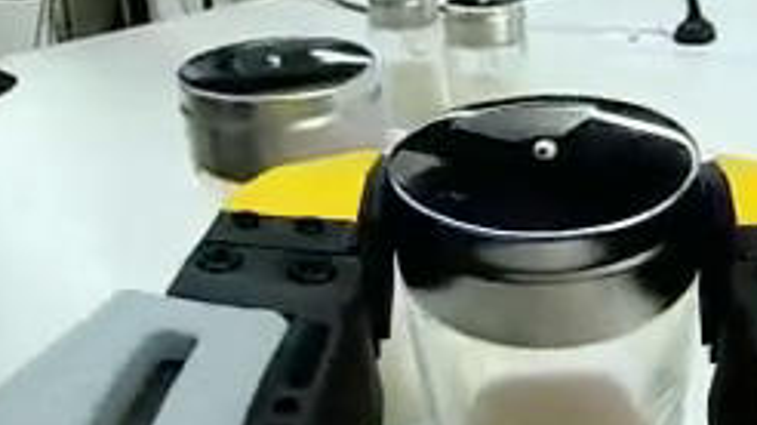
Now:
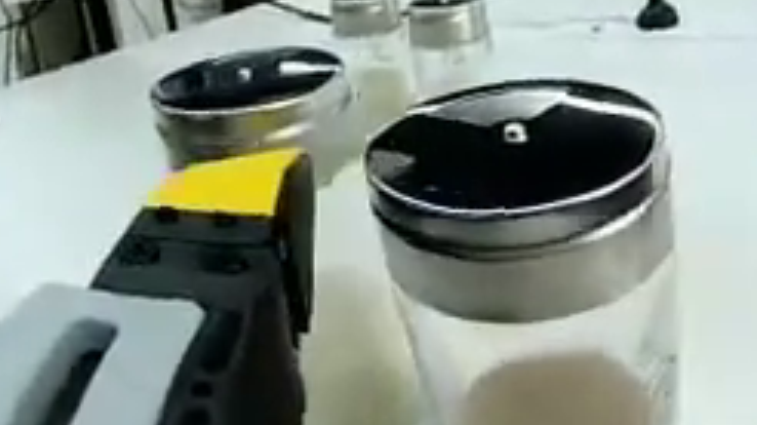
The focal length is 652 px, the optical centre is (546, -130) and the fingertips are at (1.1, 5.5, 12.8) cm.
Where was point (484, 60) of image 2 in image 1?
[517, 63]
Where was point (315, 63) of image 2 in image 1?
[347, 54]
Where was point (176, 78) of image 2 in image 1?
[206, 59]
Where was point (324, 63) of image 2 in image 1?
[356, 54]
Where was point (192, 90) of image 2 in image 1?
[221, 73]
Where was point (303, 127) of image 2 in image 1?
[328, 119]
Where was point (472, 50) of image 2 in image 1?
[506, 53]
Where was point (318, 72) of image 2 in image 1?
[350, 63]
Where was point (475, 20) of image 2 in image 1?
[512, 22]
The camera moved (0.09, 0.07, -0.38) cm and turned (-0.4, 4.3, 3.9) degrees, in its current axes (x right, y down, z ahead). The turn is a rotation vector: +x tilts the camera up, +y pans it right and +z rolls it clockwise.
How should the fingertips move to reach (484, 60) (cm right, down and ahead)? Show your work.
Same point in image 1: (517, 63)
Lens distortion: small
Corrected for the turn = (517, 63) rotated by (0.4, -4.3, -3.9) degrees = (481, 62)
Parallax in x = 481 - 484 = -3 px, too small to triangulate
Estimated depth ≈ 35.8 cm
Right of the camera ≈ -3.5 cm
Down from the camera ≈ 10.8 cm
From the fingertips = (right, down, depth) - fingertips = (-3.5, 10.8, 35.8) - (1.1, 5.5, 12.8) = (-4.6, 5.3, 23.0) cm
Would closing now pinch that exact spot? no
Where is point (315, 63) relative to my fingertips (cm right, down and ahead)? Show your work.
Same point in image 1: (347, 54)
Lens distortion: too large to triangulate
Estimated depth ≈ 16.1 cm
Right of the camera ≈ -6.2 cm
Down from the camera ≈ 5.1 cm
From the fingertips = (right, down, depth) - fingertips = (-6.2, 5.1, 16.1) - (1.1, 5.5, 12.8) = (-7.3, -0.4, 3.3) cm
Would closing now pinch that exact spot? no
